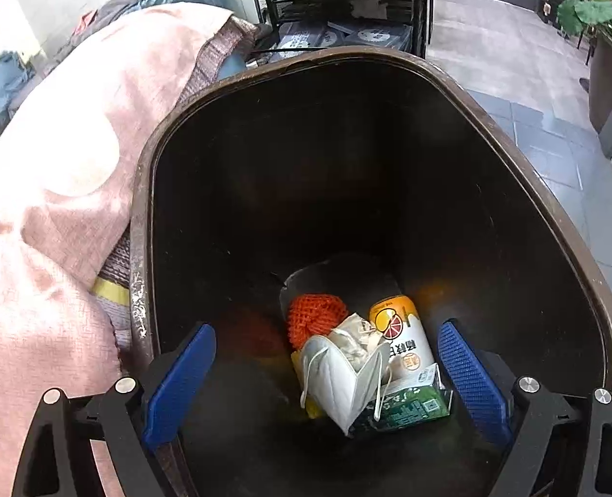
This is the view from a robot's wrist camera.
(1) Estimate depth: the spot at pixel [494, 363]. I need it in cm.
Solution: I'd estimate 7.4 centimetres.
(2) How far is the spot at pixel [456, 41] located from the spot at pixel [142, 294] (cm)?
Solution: That's roughly 240.9 centimetres.
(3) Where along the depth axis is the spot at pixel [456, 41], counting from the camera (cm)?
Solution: Depth: 157.8 centimetres.
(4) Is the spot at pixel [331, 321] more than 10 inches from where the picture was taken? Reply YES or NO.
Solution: YES.
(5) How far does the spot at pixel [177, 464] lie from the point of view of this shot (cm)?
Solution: It's about 8.8 centimetres away.
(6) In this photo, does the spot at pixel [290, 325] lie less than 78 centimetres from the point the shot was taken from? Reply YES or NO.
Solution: YES.
